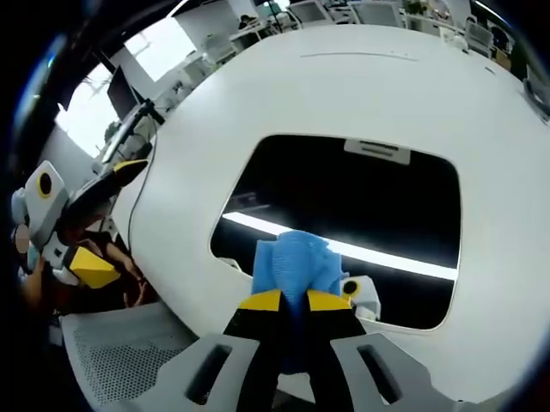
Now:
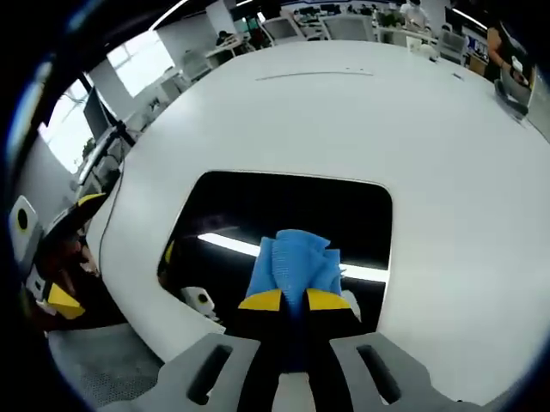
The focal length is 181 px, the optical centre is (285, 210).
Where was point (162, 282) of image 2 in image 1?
[217, 251]
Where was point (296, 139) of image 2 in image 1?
[361, 110]
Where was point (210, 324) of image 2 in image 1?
hidden
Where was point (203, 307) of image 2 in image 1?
hidden
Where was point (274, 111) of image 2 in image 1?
[331, 84]
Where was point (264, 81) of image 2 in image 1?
[309, 58]
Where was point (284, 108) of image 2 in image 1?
[340, 82]
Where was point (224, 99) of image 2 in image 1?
[269, 72]
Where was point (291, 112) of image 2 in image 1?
[349, 86]
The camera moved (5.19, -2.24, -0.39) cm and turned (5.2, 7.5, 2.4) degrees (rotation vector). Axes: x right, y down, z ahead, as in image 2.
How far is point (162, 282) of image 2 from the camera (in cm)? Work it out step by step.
Match in image 1: (217, 251)
Lens distortion: too large to triangulate
Estimated depth ≈ 15.7 cm
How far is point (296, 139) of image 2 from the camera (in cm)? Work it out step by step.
Match in image 1: (361, 110)
Lens distortion: too large to triangulate
Estimated depth ≈ 21.6 cm
